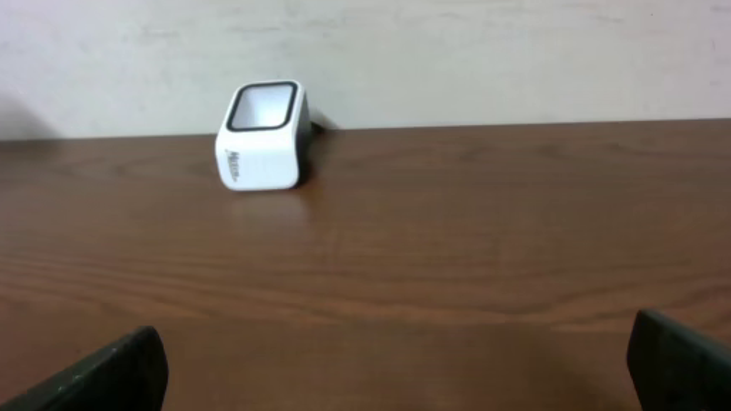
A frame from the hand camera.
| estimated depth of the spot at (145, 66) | 63.0 cm |
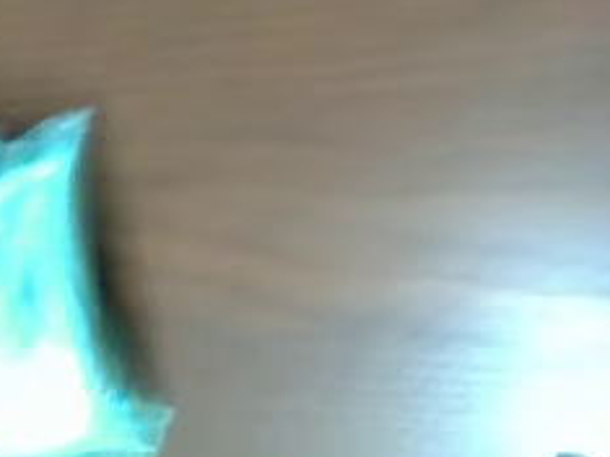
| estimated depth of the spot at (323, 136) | 25.2 cm |
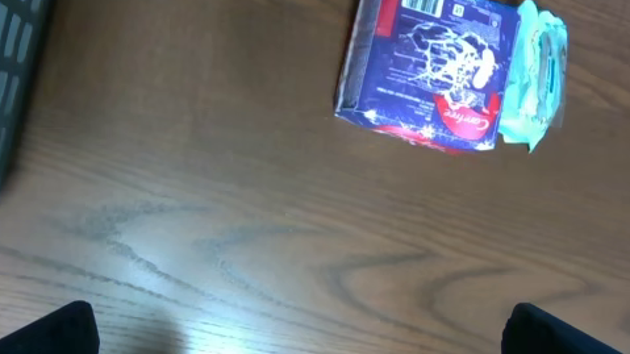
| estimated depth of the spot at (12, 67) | 26.7 cm |
